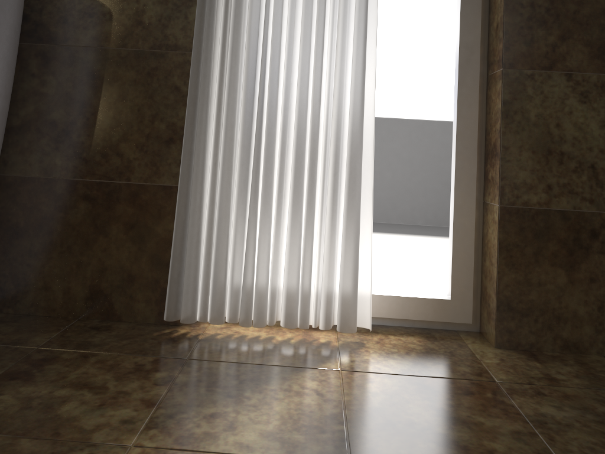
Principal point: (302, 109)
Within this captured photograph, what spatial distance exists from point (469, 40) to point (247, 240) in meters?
0.83

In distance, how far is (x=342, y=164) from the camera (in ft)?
4.37

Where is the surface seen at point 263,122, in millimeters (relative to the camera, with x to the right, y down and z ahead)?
(-103, 35, 1344)

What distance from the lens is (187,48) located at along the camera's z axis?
138cm

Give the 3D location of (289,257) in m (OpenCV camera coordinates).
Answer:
(-0.03, 0.37, 1.27)

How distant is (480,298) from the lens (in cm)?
141

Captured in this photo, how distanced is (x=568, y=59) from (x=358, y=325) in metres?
0.88

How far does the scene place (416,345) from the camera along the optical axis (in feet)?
4.18

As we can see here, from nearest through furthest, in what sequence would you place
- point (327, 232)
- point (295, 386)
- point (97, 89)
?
point (295, 386) → point (327, 232) → point (97, 89)

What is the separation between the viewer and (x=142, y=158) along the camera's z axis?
1.35 meters

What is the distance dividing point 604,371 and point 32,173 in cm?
149

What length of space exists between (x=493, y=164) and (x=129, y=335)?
1019 mm

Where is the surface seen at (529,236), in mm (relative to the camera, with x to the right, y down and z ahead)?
(582, 324, 1308)

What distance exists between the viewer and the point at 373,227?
358 cm

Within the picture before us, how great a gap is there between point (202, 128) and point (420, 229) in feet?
8.84

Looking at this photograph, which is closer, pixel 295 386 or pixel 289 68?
pixel 295 386

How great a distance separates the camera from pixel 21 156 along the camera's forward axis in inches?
53.7

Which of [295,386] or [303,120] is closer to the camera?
[295,386]

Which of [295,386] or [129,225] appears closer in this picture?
[295,386]

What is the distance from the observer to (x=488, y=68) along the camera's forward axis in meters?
1.45

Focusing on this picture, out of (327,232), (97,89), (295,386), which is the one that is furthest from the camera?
(97,89)

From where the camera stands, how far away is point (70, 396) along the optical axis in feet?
3.02

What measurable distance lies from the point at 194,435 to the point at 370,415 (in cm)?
31
